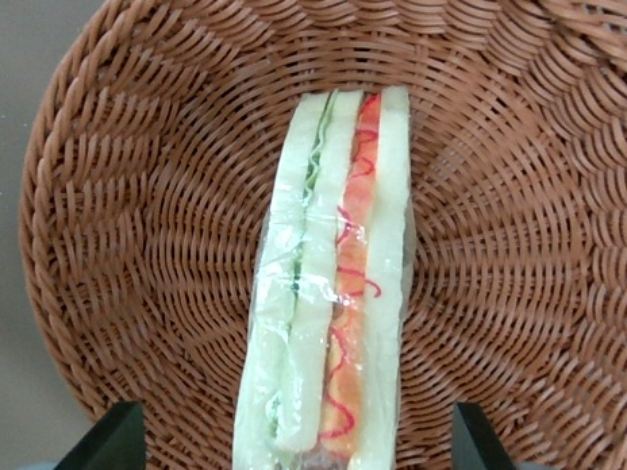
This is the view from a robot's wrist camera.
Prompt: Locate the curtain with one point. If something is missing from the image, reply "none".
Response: none

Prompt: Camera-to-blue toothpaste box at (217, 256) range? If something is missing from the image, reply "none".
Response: none

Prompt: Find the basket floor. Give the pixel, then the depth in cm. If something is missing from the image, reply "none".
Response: (568, 207), 22.7 centimetres

